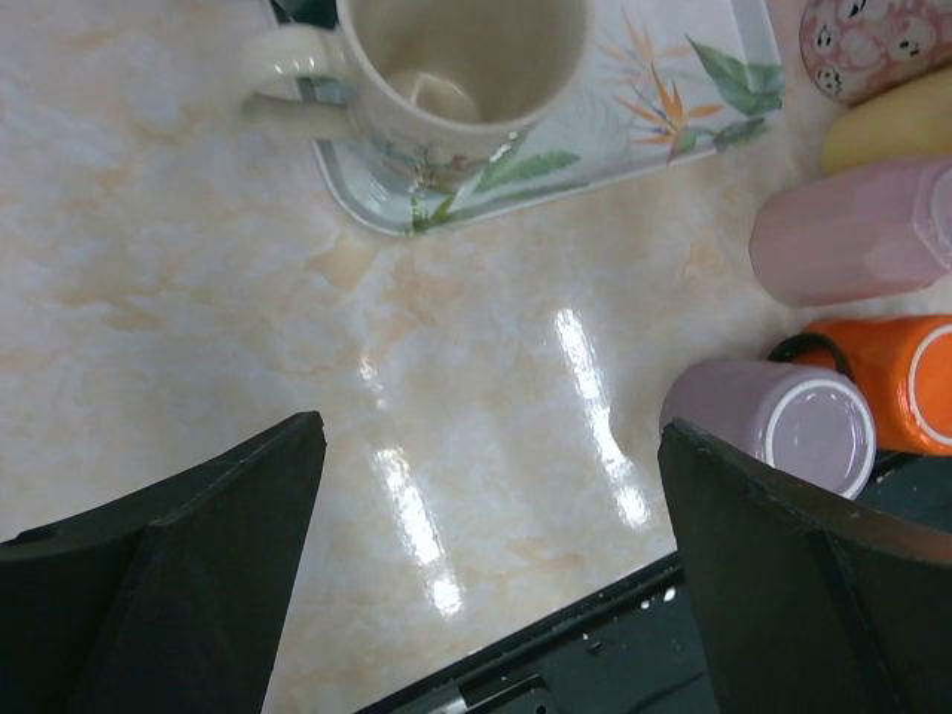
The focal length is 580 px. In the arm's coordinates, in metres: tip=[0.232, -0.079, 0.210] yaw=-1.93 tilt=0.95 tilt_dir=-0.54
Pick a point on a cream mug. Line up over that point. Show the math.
Cream mug: at (451, 78)
Going straight down, the gripper lands at: (410, 410)
Error right in the image ≈ 0.021 m
Error up in the image ≈ 0.188 m
Image right, in the arm's axes = (cos(yaw), sin(yaw)) = (cos(-1.93), sin(-1.93)) = (-0.352, -0.936)
Image up, in the arm's axes = (-sin(yaw), cos(yaw)) = (0.936, -0.352)
Move = error right × image right + error up × image up = 0.021 × (-0.352, -0.936) + 0.188 × (0.936, -0.352) = (0.169, -0.086) m
Target = tip + move = (0.232, -0.079) + (0.169, -0.086) = (0.401, -0.165) m
Distance to move = √(0.169² + (-0.086)²) = 0.190 m
Lined up already (within 0.02 m)? 0.190 ≥ 0.02, so no
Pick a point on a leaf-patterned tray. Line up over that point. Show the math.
Leaf-patterned tray: at (682, 82)
Going straight down, the gripper lands at: (410, 410)
Error right in the image ≈ 0.176 m
Error up in the image ≈ 0.211 m
Image right, in the arm's axes = (cos(yaw), sin(yaw)) = (cos(-1.93), sin(-1.93)) = (-0.352, -0.936)
Image up, in the arm's axes = (-sin(yaw), cos(yaw)) = (0.936, -0.352)
Move = error right × image right + error up × image up = 0.176 × (-0.352, -0.936) + 0.211 × (0.936, -0.352) = (0.136, -0.239) m
Target = tip + move = (0.232, -0.079) + (0.136, -0.239) = (0.368, -0.318) m
Distance to move = √(0.136² + (-0.239)²) = 0.275 m
Lined up already (within 0.02 m)? 0.275 ≥ 0.02, so no
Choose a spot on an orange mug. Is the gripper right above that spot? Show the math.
Orange mug: at (897, 360)
Going straight down, the gripper lands at: (410, 410)
Error right in the image ≈ 0.267 m
Error up in the image ≈ 0.026 m
Image right, in the arm's axes = (cos(yaw), sin(yaw)) = (cos(-1.93), sin(-1.93)) = (-0.352, -0.936)
Image up, in the arm's axes = (-sin(yaw), cos(yaw)) = (0.936, -0.352)
Move = error right × image right + error up × image up = 0.267 × (-0.352, -0.936) + 0.026 × (0.936, -0.352) = (-0.070, -0.259) m
Target = tip + move = (0.232, -0.079) + (-0.070, -0.259) = (0.162, -0.338) m
Distance to move = √((-0.070)² + (-0.259)²) = 0.268 m
Lined up (within 0.02 m)? 0.268 ≥ 0.02, so no
